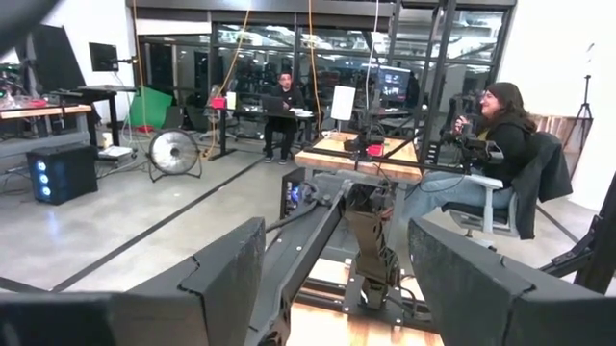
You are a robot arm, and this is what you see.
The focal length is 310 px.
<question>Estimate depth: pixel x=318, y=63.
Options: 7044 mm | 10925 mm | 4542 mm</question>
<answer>4542 mm</answer>
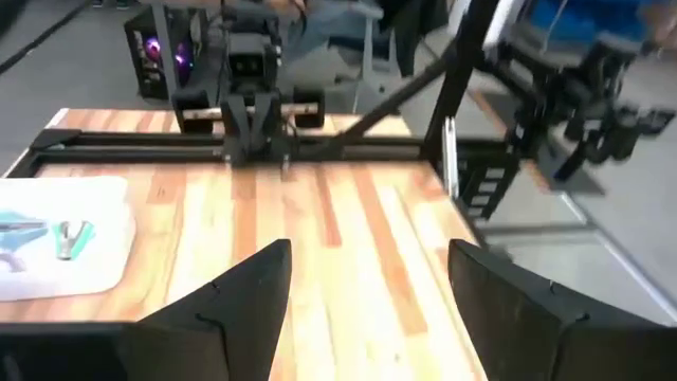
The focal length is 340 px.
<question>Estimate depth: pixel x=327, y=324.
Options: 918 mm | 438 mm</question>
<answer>438 mm</answer>
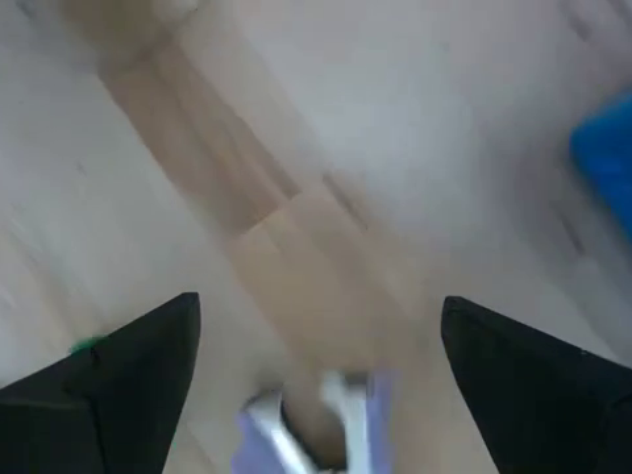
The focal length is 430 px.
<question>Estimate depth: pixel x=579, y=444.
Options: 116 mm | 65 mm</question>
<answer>65 mm</answer>
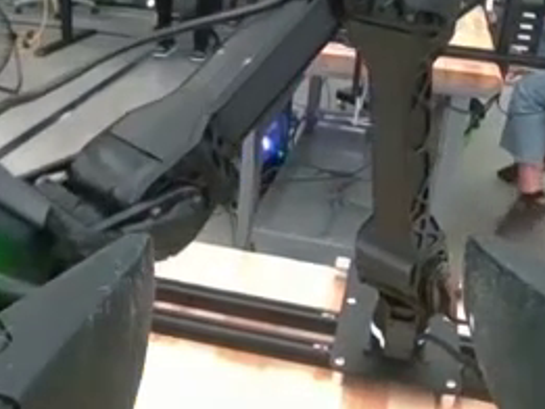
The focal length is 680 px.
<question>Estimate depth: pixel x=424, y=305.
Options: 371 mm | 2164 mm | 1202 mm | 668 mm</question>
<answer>668 mm</answer>
